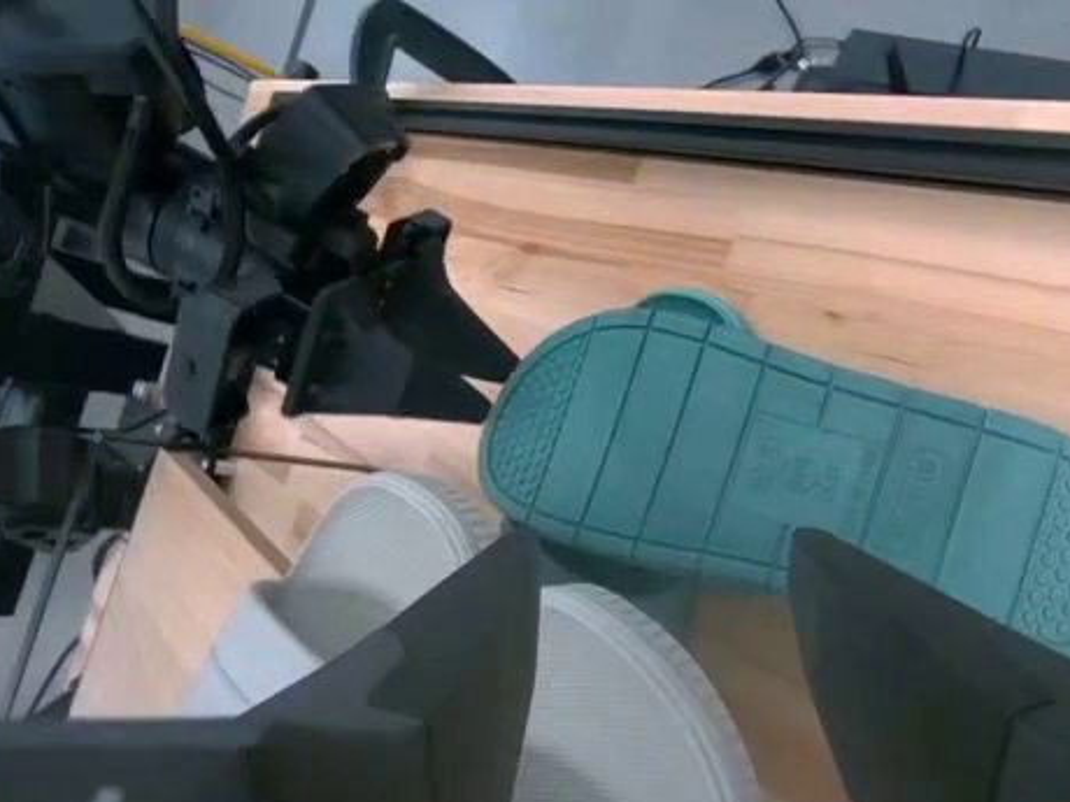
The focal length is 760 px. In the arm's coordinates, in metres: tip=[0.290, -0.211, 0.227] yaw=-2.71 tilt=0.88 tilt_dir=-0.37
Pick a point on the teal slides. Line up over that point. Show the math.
Teal slides: pixel (819, 475)
Spot straight below the gripper: (999, 579)
Offset right in the picture ≈ -0.050 m
Offset up in the picture ≈ 0.037 m
Picture right, in the arm's axes = (cos(yaw), sin(yaw)) = (cos(-2.71), sin(-2.71)) = (-0.908, -0.418)
Picture up, in the arm's axes = (-sin(yaw), cos(yaw)) = (0.418, -0.908)
Move = offset right * picture right + offset up * picture up = -0.050 * (-0.908, -0.418) + 0.037 * (0.418, -0.908) = (0.061, -0.013) m
New position = tip + move = (0.290, -0.211) + (0.061, -0.013) = (0.351, -0.224) m
Distance to move = sqrt(0.061^2 + (-0.013)^2) = 0.062 m
Lined up already (within 0.02 m)? 0.062 >= 0.02, so no
